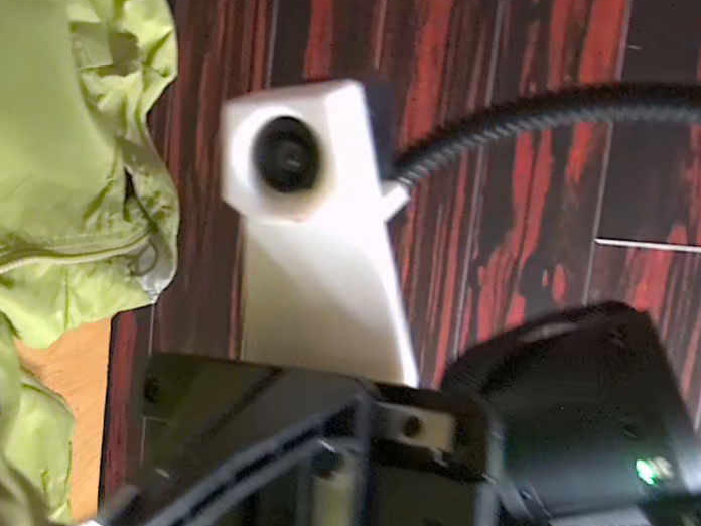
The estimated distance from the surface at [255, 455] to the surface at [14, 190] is 27.3 cm.
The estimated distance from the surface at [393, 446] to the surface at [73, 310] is 31.1 cm.
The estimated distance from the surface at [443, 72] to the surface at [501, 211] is 14.6 cm.
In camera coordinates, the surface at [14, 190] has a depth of 35.0 cm.
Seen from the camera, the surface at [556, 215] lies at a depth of 77.6 cm.
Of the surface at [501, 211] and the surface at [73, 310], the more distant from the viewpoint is the surface at [501, 211].
